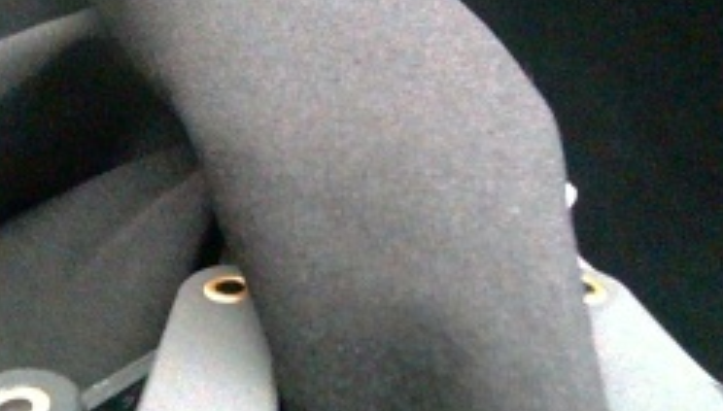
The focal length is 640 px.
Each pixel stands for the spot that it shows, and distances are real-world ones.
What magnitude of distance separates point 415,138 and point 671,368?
0.04 m

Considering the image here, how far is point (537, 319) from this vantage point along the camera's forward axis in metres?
0.06

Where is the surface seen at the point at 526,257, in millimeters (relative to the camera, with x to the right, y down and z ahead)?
(16, 5, 66)

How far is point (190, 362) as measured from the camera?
2.78 inches

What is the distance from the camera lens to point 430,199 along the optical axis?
67mm

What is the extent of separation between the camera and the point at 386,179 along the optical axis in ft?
0.22

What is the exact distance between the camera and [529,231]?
0.220 feet

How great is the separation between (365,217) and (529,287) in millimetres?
18

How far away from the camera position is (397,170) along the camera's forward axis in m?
0.07

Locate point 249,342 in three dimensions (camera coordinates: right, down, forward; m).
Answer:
(-0.013, 0.016, 0.074)

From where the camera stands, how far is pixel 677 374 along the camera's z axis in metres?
0.07

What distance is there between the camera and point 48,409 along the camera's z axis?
0.202 ft

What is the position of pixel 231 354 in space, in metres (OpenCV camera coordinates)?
(-0.015, 0.017, 0.072)

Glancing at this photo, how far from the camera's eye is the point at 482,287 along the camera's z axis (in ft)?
0.21
